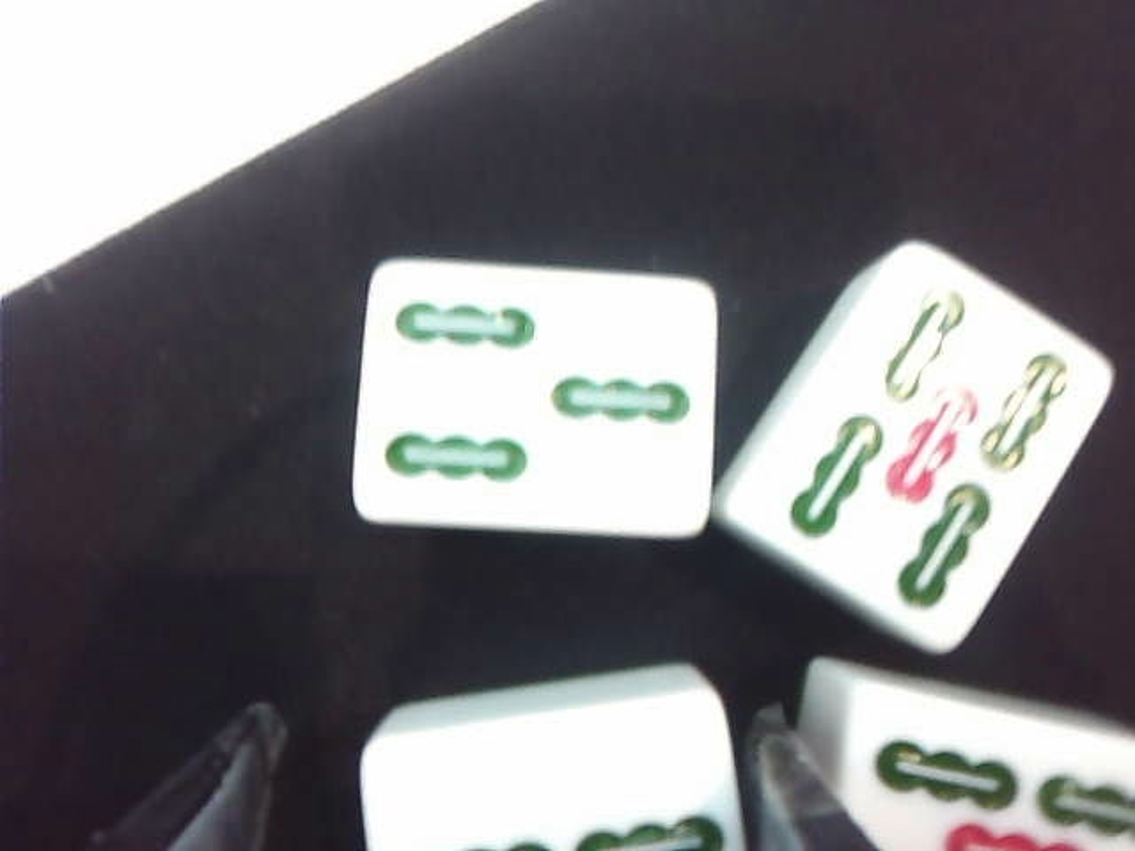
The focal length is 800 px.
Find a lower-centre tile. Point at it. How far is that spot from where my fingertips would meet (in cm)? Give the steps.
Where the fingertips would meet: at (503, 750), depth: about 9.5 cm
Lower-centre tile: at (550, 763), depth: about 9.6 cm
Ahead = object depth - fingertip depth = 9.6 - 9.5 = 0.1 cm
Right of the fingertips: about 0.5 cm
Down from the fingertips: about 0.2 cm
Total distance = sqrt(ahead^2 + right^2 + down^2) = sqrt(0.1^2 + 0.5^2 + 0.2^2) = 0.5 cm
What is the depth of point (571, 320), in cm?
10.1
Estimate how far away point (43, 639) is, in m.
0.116
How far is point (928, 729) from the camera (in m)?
0.097
